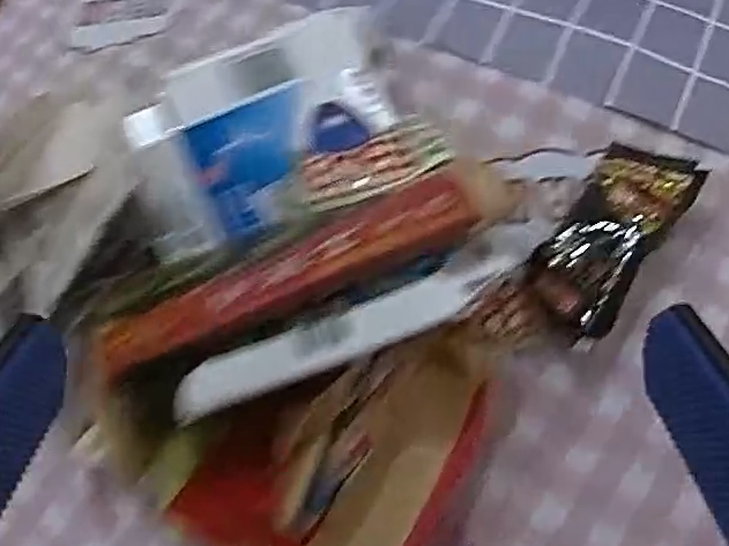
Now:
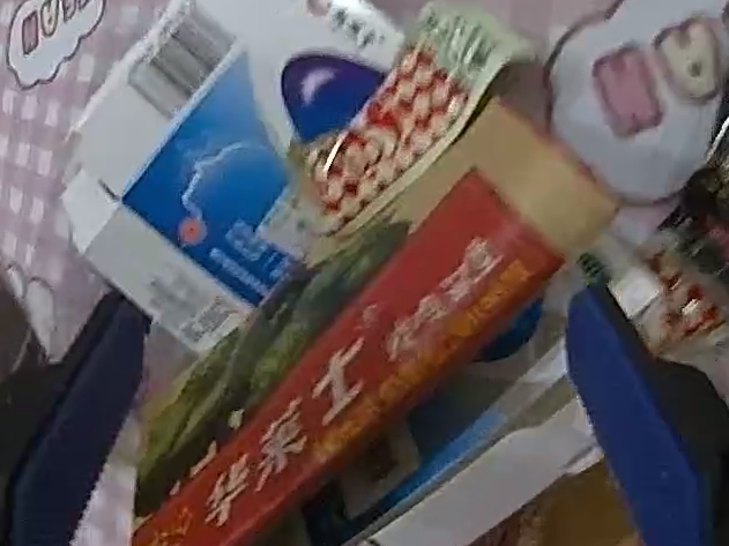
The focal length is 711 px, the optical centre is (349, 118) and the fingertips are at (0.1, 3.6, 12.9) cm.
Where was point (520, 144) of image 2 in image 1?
[463, 177]
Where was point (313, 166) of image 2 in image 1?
[307, 167]
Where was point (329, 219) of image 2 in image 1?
[313, 195]
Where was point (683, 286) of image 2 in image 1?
[517, 301]
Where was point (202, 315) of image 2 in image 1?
[192, 232]
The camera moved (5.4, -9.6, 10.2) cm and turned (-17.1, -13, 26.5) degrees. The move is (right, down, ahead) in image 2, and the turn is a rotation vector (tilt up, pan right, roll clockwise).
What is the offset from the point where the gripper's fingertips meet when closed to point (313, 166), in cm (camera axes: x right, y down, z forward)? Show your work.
Match in image 1: (307, 167)
Lens distortion: small
Corrected for the turn = (307, 167) rotated by (17.1, 13, -26.5) degrees = (443, -66)
Shift in y = -66 - 166 = -232 px
Pixels from centre = -66 - 118 = -184 px
Depth = (focal length × move down - pixels from centre × move ahead) / shift = (711 × (-9.6) - (-184) × 10.2) / (-232) = (-6825.6 - (-1876.8)) / (-232) = -4948.8 / (-232) = 21.3 cm
Right of the camera = (x - centre x) × depth / focal length = (313 - 349) × 21.3 / 711 = -1.1 cm
Down from the camera = (y - centre y) × depth / focal length = (166 - 118) × 21.3 / 711 = 1.4 cm
Offset = (right, down, depth) - fingertips = (-1.1, 1.4, 21.3) - (0.1, 3.6, 12.9) = (-1.2, -2.2, 8.4) cm
Between the fingers? no
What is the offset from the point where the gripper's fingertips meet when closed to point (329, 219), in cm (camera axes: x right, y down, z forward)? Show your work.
Match in image 1: (313, 195)
Lens distortion: small
Corrected for the turn = (313, 195) rotated by (17.1, 13, -26.5) degrees = (461, -43)
Shift in y = -43 - 219 = -262 px
Pixels from centre = -43 - 118 = -161 px
Depth = (focal length × move down - pixels from centre × move ahead) / shift = (711 × (-9.6) - (-161) × 10.2) / (-262) = (-6825.6 - (-1642.2)) / (-262) = -5183.4 / (-262) = 19.8 cm
Right of the camera = (x - centre x) × depth / focal length = (329 - 349) × 19.8 / 711 = -0.6 cm
Down from the camera = (y - centre y) × depth / focal length = (219 - 118) × 19.8 / 711 = 2.8 cm
Offset = (right, down, depth) - fingertips = (-0.6, 2.8, 19.8) - (0.1, 3.6, 12.9) = (-0.7, -0.8, 6.9) cm
Between the fingers? no
